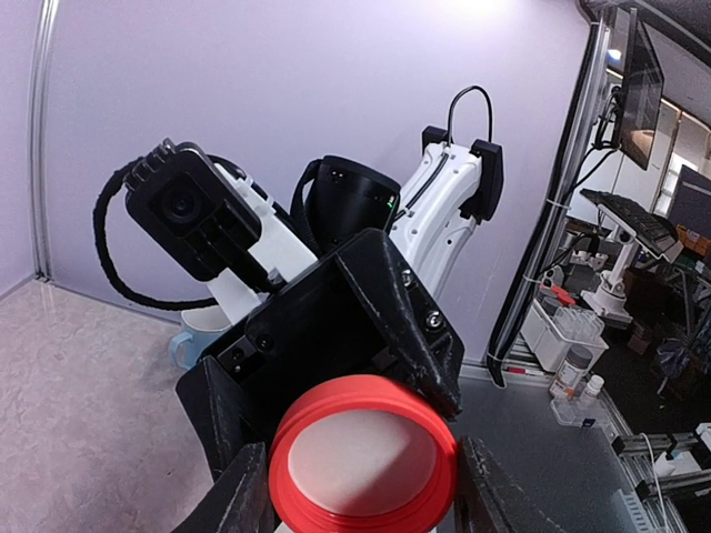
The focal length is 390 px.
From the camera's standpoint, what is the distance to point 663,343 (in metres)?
2.483

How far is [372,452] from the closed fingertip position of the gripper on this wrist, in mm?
5

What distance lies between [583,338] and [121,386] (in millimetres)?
852

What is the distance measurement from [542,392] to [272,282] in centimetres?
71.1

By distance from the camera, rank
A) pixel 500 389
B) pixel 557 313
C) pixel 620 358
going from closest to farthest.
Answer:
pixel 500 389 < pixel 557 313 < pixel 620 358

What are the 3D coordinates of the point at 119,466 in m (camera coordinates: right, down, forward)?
(-0.290, 0.244, 0.376)

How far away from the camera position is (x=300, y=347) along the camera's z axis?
6.32 inches

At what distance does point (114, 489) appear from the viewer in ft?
1.138

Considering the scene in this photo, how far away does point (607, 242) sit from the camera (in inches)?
26.43

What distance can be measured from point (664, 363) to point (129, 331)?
133.07 inches

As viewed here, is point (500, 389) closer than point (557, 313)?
Yes

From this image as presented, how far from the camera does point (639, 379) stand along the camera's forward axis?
2.362 meters

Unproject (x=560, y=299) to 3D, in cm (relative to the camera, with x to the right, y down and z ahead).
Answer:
(49.1, 7.7, 85.9)

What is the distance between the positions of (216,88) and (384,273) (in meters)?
0.599

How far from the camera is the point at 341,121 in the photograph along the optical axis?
23.73 inches

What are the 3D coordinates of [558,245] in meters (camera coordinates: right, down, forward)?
(0.356, -0.038, 0.632)

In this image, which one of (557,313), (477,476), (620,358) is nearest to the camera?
(477,476)

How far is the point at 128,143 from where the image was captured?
624mm

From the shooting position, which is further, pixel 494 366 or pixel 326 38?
pixel 494 366

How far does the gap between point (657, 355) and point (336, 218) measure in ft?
11.008

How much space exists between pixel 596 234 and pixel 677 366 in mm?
2719

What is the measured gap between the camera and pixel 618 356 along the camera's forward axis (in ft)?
8.624

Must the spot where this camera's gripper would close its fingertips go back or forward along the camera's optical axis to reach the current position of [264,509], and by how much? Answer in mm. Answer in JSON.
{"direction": "back", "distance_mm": 25}

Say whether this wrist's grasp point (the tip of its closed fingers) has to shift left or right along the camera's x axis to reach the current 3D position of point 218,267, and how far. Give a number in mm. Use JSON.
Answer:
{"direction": "left", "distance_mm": 55}

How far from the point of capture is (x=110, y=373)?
511mm

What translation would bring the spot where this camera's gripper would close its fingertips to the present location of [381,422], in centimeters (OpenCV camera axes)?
(0.5, -1.0, 0.3)
